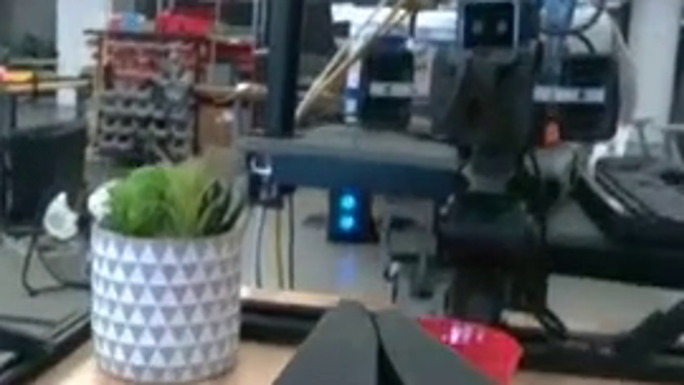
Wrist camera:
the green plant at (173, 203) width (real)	5.7 centimeters
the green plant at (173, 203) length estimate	10.1 centimeters
